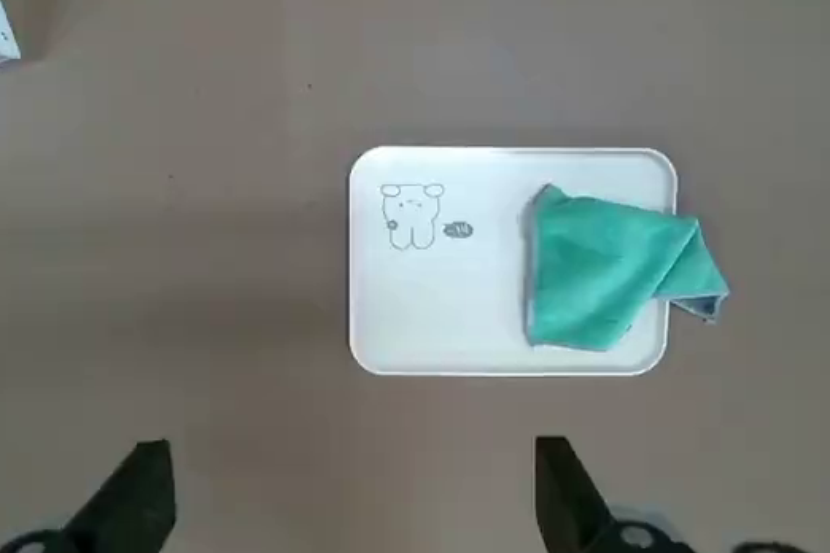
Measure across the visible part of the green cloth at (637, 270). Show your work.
True size ≈ 17.6 cm
Opposite edges: (529, 267), (721, 273)
Apparent size = √((721 − 529)² + (273 − 267)²) = 192 px
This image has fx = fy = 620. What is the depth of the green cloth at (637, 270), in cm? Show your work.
Depth = focal length × true size ÷ apparent size = 620 × 17.6 ÷ 192 = 56.8 cm
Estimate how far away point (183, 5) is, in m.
0.560
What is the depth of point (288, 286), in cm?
59.5
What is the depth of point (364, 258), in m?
0.588
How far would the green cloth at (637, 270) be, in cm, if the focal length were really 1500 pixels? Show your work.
Depth = focal length × true size ÷ apparent size = 1500 × 17.6 ÷ 192 = 137.5 cm
